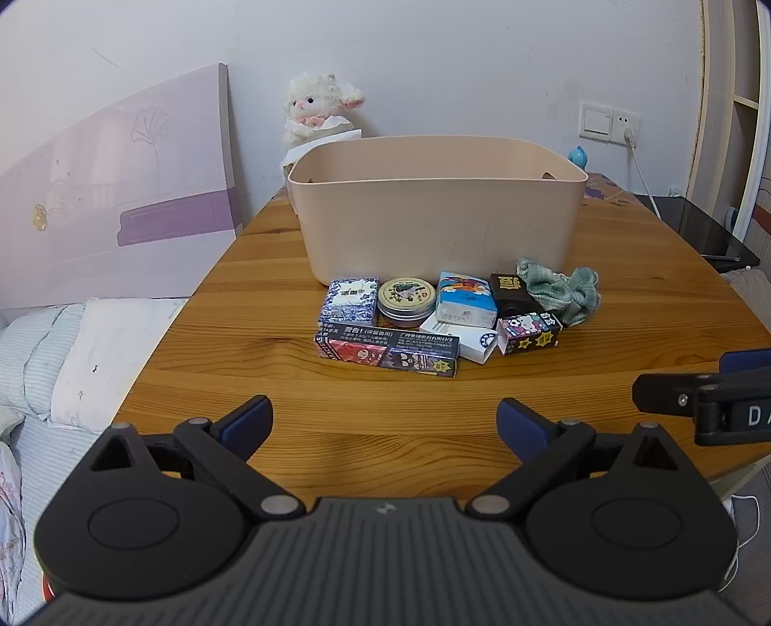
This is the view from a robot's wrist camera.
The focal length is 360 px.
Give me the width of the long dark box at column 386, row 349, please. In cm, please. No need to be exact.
3

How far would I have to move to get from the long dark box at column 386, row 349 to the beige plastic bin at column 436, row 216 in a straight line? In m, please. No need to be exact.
0.12

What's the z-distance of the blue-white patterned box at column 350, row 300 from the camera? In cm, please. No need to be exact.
32

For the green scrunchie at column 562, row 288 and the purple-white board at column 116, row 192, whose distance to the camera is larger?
purple-white board

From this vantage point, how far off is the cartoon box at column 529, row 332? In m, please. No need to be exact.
0.27

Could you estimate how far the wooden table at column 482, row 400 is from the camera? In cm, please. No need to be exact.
25

